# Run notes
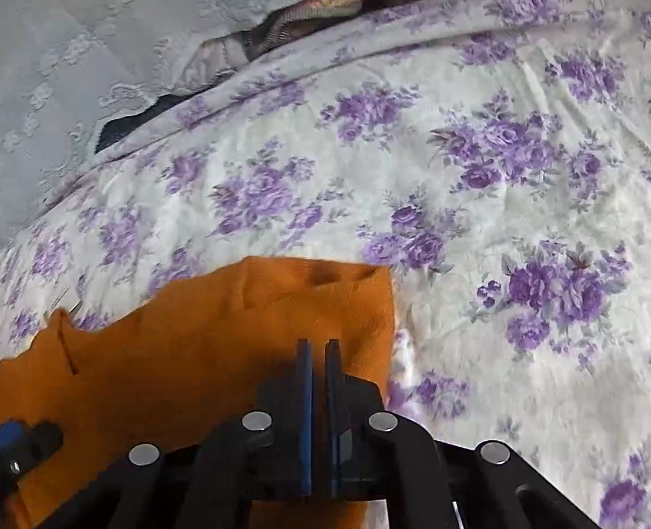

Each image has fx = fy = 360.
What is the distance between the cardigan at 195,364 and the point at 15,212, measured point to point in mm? 727 millimeters.
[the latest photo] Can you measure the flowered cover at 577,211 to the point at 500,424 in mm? 100 millimeters.
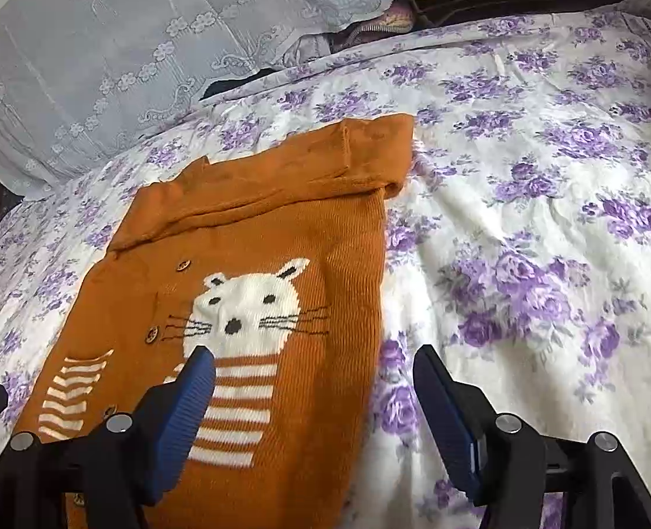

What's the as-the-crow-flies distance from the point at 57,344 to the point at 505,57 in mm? 565 millimeters.
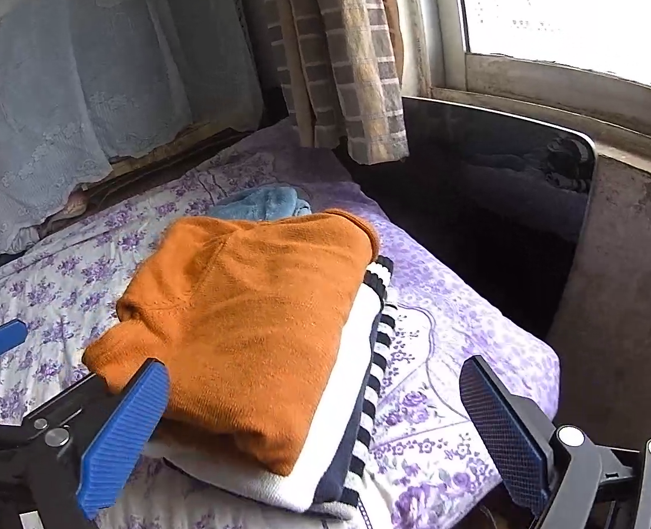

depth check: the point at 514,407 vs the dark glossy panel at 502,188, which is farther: The dark glossy panel at 502,188.
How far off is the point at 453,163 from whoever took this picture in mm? 600 millimeters.
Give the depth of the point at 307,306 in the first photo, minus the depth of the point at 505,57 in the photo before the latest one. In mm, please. -191 millimeters.
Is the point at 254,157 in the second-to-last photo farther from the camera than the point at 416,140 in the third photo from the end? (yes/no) Yes.
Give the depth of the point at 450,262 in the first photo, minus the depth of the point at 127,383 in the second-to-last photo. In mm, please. -31 millimeters.
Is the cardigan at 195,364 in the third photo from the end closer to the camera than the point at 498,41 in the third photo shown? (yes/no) Yes.
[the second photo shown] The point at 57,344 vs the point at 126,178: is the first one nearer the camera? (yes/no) Yes.
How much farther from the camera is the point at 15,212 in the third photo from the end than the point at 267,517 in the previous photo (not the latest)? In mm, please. 443 millimeters.
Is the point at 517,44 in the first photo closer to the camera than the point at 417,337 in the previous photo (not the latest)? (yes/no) No.
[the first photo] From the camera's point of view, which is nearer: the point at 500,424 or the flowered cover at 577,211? The point at 500,424.
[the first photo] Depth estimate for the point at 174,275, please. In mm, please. 233 millimeters.
